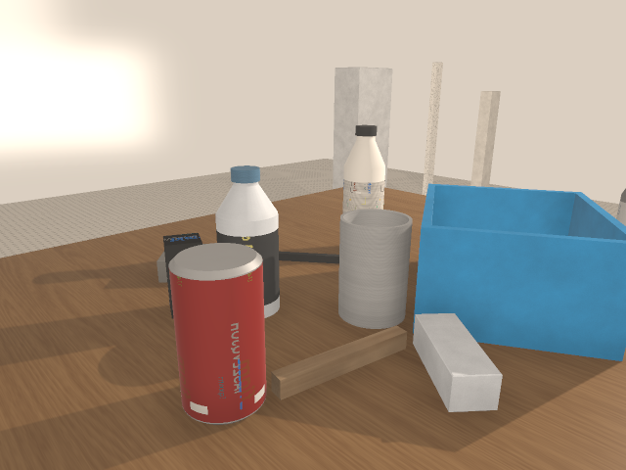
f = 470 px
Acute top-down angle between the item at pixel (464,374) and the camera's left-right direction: 86 degrees
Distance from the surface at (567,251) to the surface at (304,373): 25.3 centimeters
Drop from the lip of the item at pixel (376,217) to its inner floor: 10.6 centimeters
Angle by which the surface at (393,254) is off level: 90 degrees
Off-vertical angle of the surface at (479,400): 0 degrees
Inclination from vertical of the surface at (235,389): 0 degrees
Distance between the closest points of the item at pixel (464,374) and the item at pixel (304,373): 0.9 centimeters
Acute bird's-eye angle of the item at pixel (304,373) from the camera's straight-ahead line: 56 degrees
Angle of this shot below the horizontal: 18 degrees
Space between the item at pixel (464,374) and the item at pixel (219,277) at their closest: 13.9 centimeters
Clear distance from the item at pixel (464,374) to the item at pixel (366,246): 3.7 centimeters
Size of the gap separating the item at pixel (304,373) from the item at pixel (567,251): 2.6 centimeters
